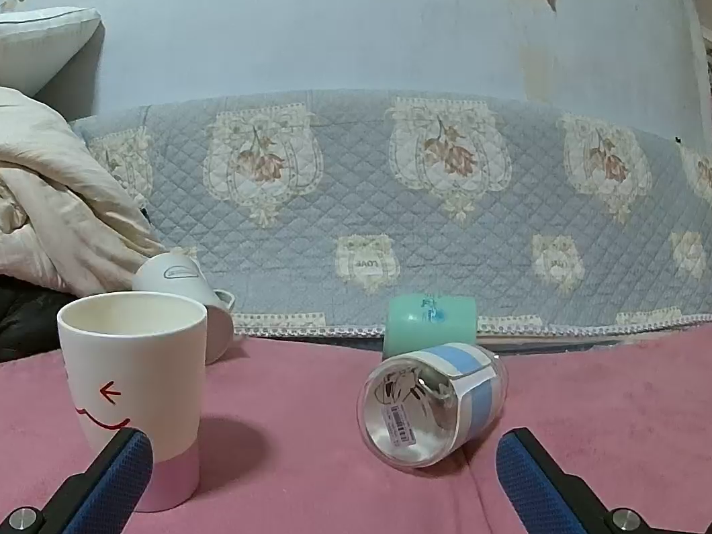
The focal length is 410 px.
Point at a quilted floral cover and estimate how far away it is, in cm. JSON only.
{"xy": [427, 194], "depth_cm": 57.4}
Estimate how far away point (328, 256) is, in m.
0.58
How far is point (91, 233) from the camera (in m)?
0.42
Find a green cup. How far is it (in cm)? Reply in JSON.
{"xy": [430, 322], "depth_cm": 38.5}
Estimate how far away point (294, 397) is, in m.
0.34
